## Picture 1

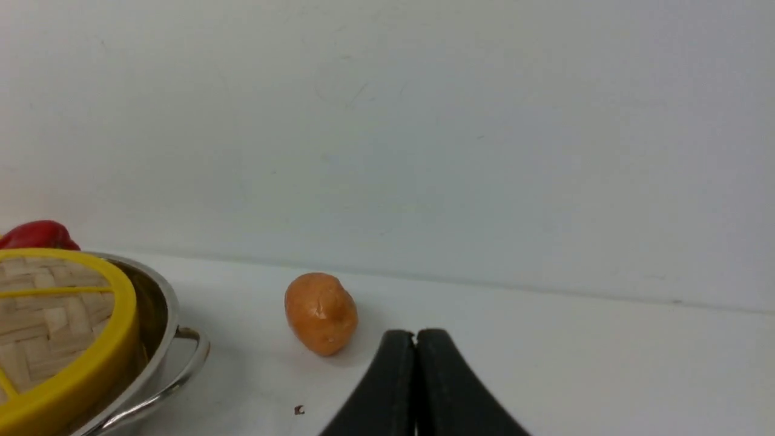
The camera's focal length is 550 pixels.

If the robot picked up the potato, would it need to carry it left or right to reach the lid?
Left
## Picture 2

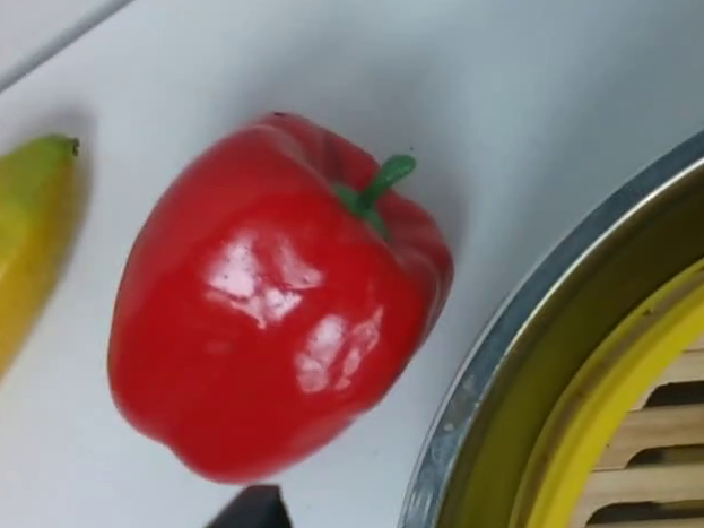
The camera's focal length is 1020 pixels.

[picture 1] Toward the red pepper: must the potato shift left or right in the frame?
Left
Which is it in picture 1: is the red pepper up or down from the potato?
Up
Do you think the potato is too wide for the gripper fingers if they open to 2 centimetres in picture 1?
Yes
